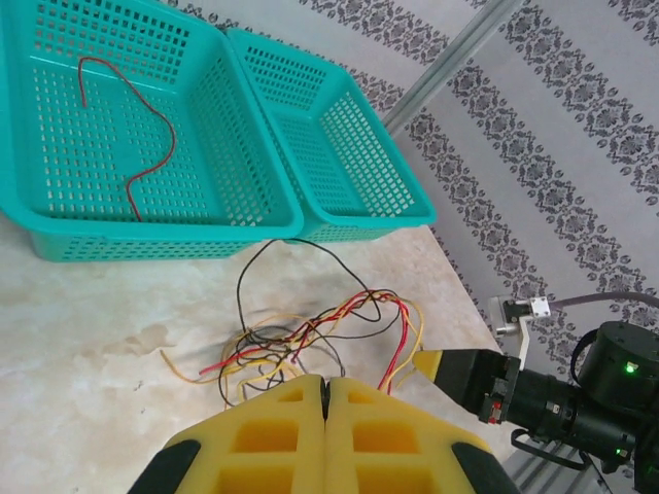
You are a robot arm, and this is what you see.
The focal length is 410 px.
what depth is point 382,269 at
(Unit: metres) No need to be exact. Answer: Approximately 0.65 metres.
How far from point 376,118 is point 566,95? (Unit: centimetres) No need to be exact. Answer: Approximately 34 centimetres.
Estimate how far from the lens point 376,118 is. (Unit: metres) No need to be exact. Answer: Approximately 0.70 metres.
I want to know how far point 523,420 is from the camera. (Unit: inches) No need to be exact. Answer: Approximately 15 inches.
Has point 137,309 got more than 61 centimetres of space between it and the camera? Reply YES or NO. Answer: NO.
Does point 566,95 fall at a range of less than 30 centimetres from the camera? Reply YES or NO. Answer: NO.
